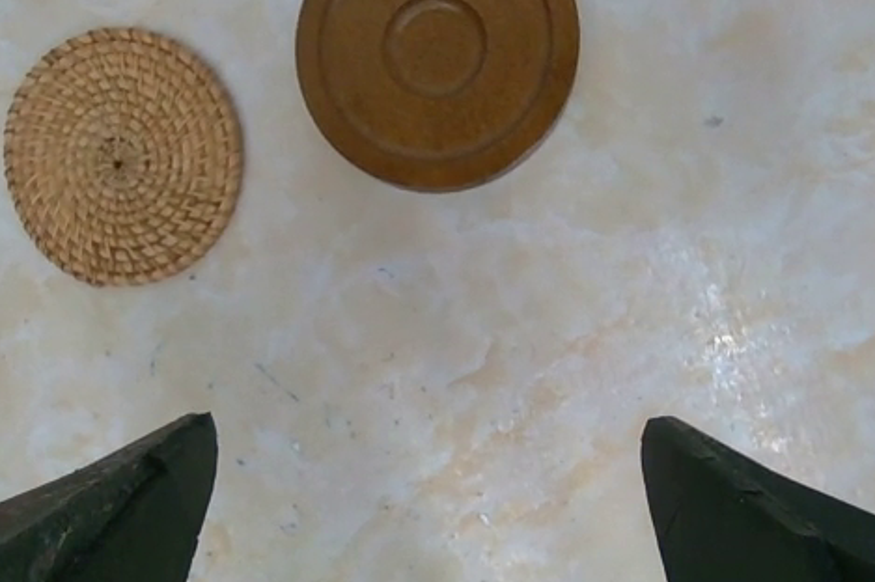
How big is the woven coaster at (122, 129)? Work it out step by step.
Real size ≈ 10.5 cm
Edges: (123, 28), (123, 284)
Apparent size = 284 - 28 = 256 px
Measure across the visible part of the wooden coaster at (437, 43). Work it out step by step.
Real size ≈ 10.7 cm
Edges: (297, 43), (577, 43)
Apparent size = 577 - 297 = 280 px
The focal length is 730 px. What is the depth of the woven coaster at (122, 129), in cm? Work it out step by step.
Distance = focal length · real size / apparent size = 730 · 10.5 / 256 = 29.9 cm
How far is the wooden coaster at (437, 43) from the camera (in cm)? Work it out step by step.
Distance = focal length · real size / apparent size = 730 · 10.7 / 280 = 27.9 cm
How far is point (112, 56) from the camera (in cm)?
30.1
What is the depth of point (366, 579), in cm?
30.9
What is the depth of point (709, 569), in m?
0.113
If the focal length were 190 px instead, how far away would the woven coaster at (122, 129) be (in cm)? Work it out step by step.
Distance = focal length · real size / apparent size = 190 · 10.5 / 256 = 7.8 cm
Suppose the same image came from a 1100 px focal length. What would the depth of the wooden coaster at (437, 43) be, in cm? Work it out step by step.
Distance = focal length · real size / apparent size = 1100 · 10.7 / 280 = 42.0 cm
